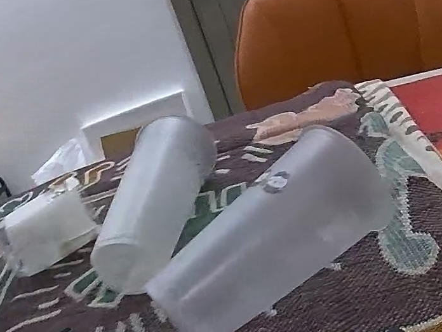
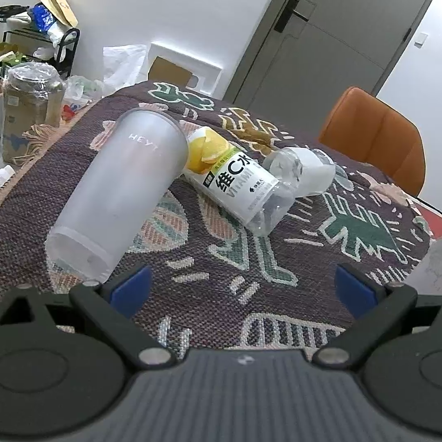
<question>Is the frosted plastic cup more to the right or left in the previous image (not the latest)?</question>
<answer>Right</answer>
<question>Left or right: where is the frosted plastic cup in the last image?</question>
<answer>Left</answer>
